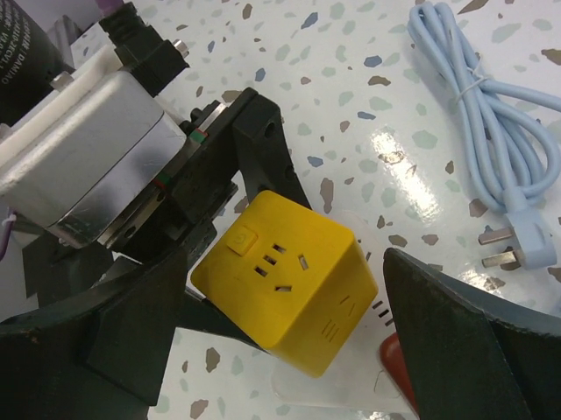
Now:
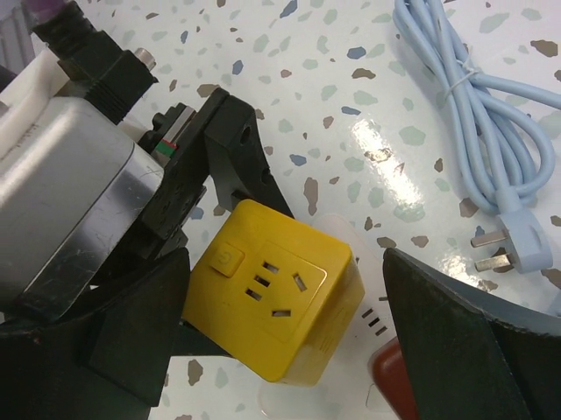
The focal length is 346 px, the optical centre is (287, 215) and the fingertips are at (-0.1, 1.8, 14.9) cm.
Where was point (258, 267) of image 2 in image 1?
[268, 248]
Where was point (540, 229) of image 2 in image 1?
[545, 227]
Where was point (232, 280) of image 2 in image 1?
[244, 258]
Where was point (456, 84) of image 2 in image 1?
[466, 90]
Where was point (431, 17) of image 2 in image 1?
[443, 28]
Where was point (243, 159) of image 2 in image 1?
[267, 153]
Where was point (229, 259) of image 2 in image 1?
[243, 240]
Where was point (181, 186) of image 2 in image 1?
[209, 172]
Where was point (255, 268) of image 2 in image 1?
[265, 248]
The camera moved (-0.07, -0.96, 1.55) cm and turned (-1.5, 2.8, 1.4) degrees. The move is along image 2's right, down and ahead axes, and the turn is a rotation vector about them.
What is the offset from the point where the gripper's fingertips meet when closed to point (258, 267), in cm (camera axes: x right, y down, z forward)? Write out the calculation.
Match in image 1: (268, 248)
Lens distortion: small
With the camera's turn undone = (268, 248) rotated by (1.5, -2.8, -1.4) degrees = (252, 240)
Disparity in y = 240 - 267 = -27 px
Pixels from centre = 240 - 215 = 25 px
Depth = (focal length * move down - pixels from centre * move ahead) / disparity = (346 * (-0.96) - 25 * 1.55) / (-27) = (-332.16 - 38.75) / (-27) = -370.91 / (-27) = 13.7 cm
Right of the camera = (x - centre x) * depth / focal length = (258 - 287) * 13.7 / 346 = -1.1 cm
Down from the camera = (y - centre y) * depth / focal length = (267 - 215) * 13.7 / 346 = 2.1 cm
Offset = (right, down, depth) - fingertips = (-1.1, 2.1, 13.7) - (-0.1, 1.8, 14.9) = (-1.0, 0.3, -1.2) cm
Is that point where the fingertips would close? yes
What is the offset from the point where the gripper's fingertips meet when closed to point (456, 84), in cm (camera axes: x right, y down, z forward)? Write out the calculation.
Match in image 1: (466, 90)
Lens distortion: small
With the camera's turn undone = (466, 90) rotated by (1.5, -2.8, -1.4) degrees = (444, 79)
Disparity in x = 444 - 456 = -12 px
Pixels from centre = 444 - 287 = 157 px
Depth = (focal length * move right - pixels from centre * move ahead) / disparity = (346 * (-0.07) - 157 * 1.55) / (-12) = (-24.22 - 243.35) / (-12) = -267.57 / (-12) = 22.3 cm
Right of the camera ~ 11.0 cm
Down from the camera ~ -8.5 cm
Offset = (right, down, depth) - fingertips = (11.0, -8.5, 22.3) - (-0.1, 1.8, 14.9) = (11.1, -10.3, 7.4) cm
Is that point where the fingertips would close? no
